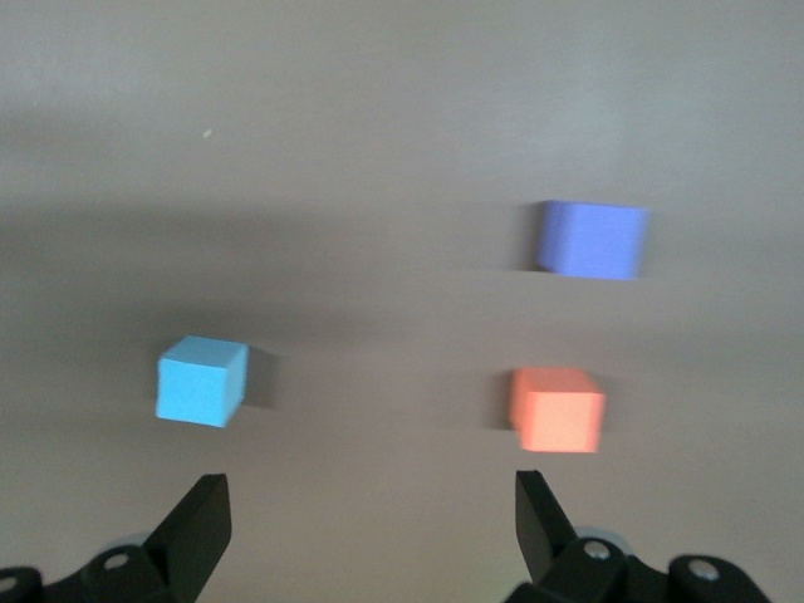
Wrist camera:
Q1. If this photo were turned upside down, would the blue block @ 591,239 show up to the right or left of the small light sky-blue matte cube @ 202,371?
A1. left

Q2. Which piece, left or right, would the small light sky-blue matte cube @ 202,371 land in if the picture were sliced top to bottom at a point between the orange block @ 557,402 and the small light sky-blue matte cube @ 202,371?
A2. left

